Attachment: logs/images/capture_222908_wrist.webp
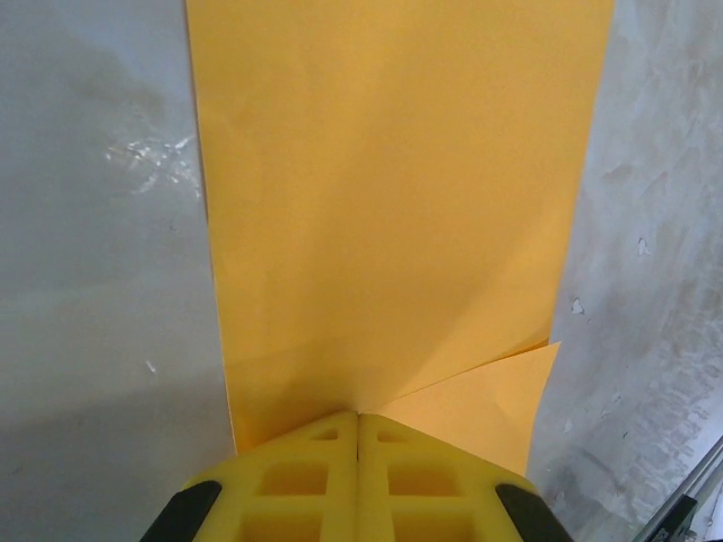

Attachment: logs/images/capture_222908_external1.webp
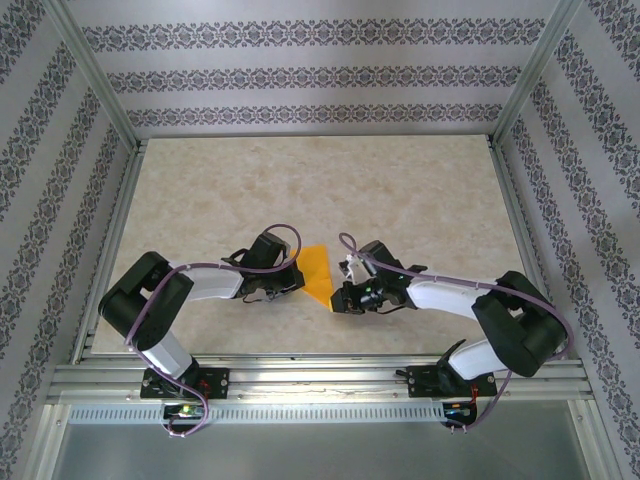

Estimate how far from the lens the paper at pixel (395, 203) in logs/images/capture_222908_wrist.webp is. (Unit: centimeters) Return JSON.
{"estimate_cm": 8.6}
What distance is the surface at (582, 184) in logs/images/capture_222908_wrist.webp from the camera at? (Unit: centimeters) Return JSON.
{"estimate_cm": 13.3}
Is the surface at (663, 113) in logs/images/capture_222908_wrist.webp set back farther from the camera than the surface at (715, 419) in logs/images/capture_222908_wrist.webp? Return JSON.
{"estimate": false}
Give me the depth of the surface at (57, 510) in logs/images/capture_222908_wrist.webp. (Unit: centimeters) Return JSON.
{"estimate_cm": 6.1}
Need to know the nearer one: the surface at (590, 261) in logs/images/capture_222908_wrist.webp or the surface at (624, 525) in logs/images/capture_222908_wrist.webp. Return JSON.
{"estimate": "surface at (590, 261) in logs/images/capture_222908_wrist.webp"}
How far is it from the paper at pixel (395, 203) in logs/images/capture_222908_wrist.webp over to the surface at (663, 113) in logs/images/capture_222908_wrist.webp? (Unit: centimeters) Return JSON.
{"estimate_cm": 13.4}
